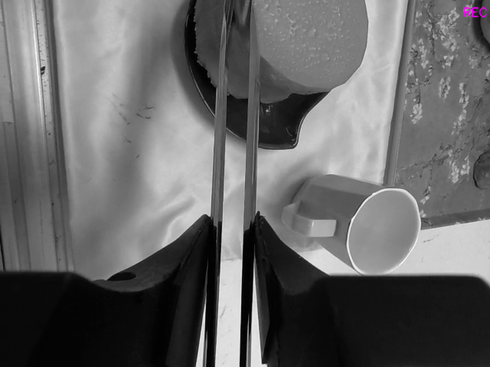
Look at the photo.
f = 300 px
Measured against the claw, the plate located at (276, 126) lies right.
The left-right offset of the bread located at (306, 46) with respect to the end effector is 4.4cm to the right.
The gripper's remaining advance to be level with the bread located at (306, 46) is 10.5cm.
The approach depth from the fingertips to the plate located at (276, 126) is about 14.8cm.
